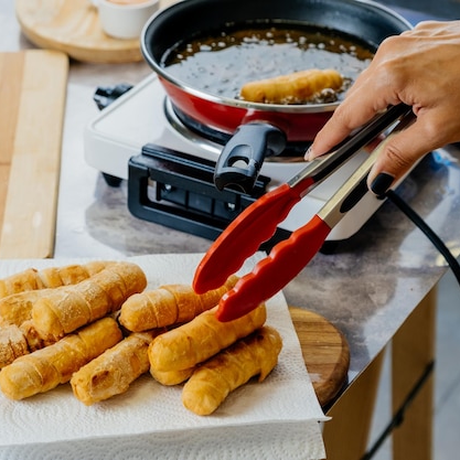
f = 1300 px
<question>What's the depth of the small wooden tray at (305,323) in this frame in m? No need to be exact.</question>
<answer>Roughly 0.99 m from the viewpoint.</answer>
<question>The golden fried dough stick at (57,360) width in m? No need to be exact.</question>
<answer>That'd be about 0.03 m.</answer>
<question>I'd like the real length of the golden fried dough stick at (57,360), please. (Unit: m) No need to be exact.</question>
<answer>I'd put the golden fried dough stick at (57,360) at 0.09 m.</answer>
<question>Figure out the length of the portable electric stove. (Unit: m) No need to be exact.</question>
<answer>close to 0.24 m</answer>
<question>So how far away from us is the red tongs in this picture in m? No need to be exact.</question>
<answer>Roughly 0.91 m.</answer>
<question>In terms of depth, which comes first from the camera: the golden fried dough stick at (57,360) or the portable electric stove?</question>
<answer>The nearer one is the golden fried dough stick.</answer>
